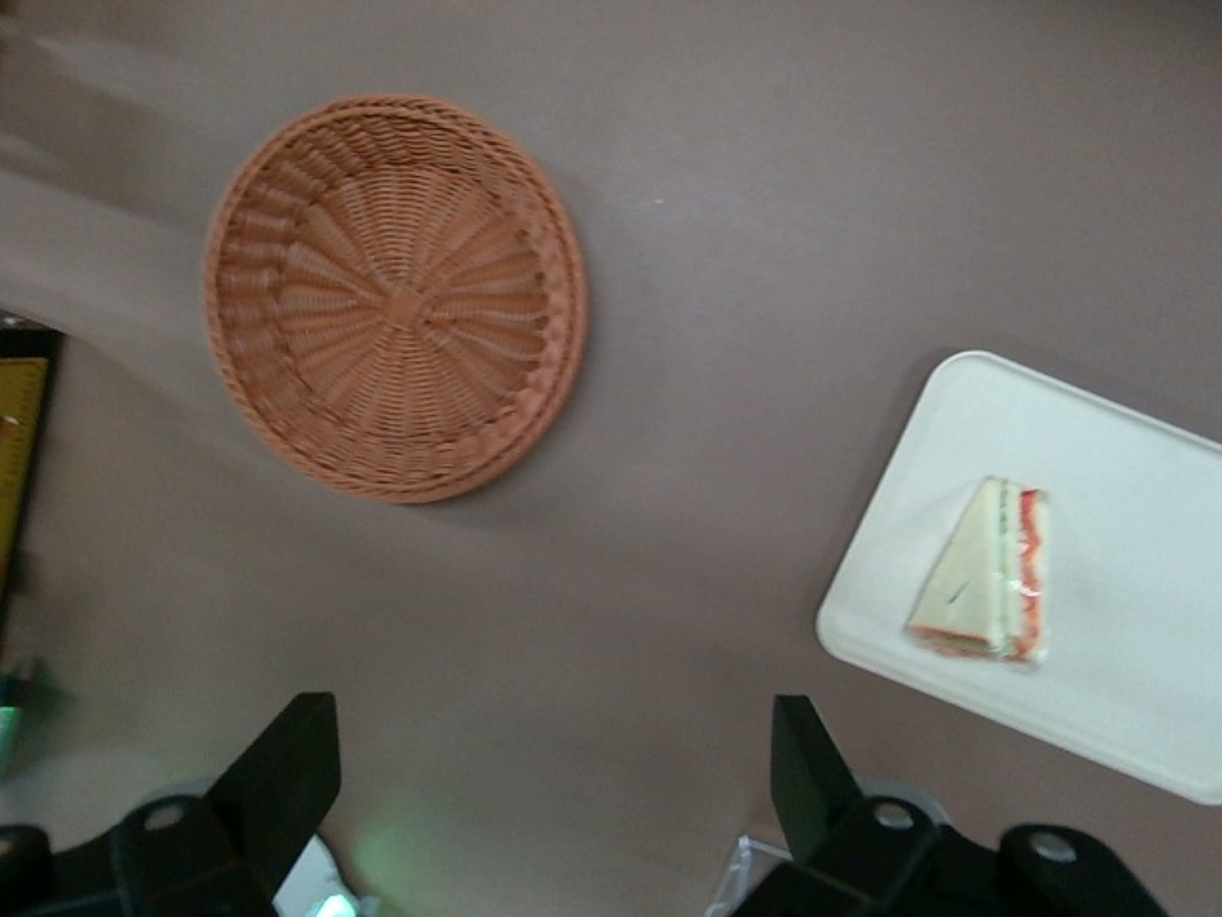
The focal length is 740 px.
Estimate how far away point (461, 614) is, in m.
0.637
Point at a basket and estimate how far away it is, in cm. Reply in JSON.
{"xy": [396, 281], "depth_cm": 57.8}
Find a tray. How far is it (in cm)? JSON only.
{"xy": [1127, 688], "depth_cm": 59.6}
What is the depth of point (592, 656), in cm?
63.3
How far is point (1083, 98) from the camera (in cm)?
52.7
